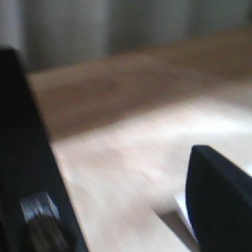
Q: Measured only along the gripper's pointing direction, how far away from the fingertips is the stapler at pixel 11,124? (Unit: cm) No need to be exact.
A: The stapler at pixel 11,124: 8 centimetres.
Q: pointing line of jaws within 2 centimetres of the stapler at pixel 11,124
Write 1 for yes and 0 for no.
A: 0
